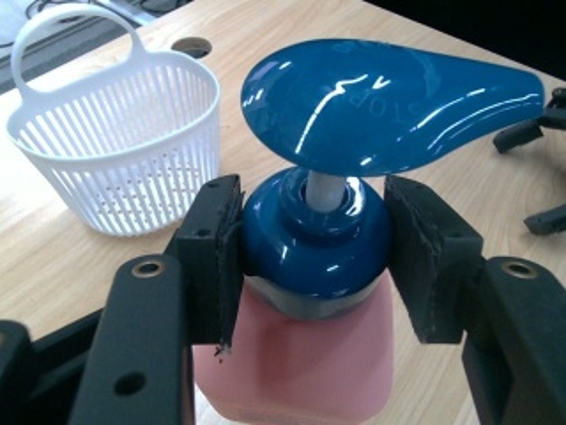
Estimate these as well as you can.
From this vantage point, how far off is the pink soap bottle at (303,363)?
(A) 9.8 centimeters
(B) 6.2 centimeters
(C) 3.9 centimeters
(A)
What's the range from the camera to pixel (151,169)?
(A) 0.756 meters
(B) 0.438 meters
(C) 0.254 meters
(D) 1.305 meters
(C)
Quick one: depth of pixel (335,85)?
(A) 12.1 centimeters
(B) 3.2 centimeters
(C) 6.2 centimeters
(C)
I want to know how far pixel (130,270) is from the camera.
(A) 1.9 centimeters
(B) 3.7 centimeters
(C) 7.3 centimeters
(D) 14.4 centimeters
(C)
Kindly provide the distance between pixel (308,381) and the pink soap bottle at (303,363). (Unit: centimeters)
0.5 centimeters
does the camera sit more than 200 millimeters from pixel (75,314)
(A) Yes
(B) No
(A)
